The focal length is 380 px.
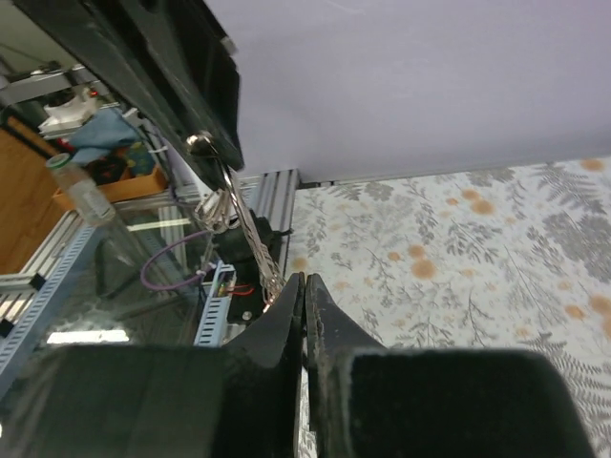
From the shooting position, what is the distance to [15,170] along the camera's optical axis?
6.430ft

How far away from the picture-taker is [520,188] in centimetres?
69.3

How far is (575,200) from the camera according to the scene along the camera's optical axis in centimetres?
64.8

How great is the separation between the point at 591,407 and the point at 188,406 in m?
0.550

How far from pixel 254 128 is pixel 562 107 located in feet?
2.027

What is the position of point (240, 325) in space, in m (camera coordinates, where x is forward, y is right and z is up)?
(0.598, -0.110, -0.148)

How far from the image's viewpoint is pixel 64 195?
887mm

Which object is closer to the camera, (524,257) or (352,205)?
(524,257)

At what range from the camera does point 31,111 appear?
132.6cm

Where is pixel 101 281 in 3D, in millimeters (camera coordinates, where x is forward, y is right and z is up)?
(736, -411, -95)

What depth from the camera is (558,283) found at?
21.39 inches

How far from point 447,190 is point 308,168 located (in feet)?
1.019

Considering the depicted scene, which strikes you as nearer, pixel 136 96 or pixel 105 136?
pixel 136 96

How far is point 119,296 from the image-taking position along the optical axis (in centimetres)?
69.9

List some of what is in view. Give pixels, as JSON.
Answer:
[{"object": "silver key", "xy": [246, 229]}]

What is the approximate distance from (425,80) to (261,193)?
40.2cm

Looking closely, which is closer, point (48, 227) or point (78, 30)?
point (78, 30)

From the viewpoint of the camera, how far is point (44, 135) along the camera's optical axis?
1.294 metres
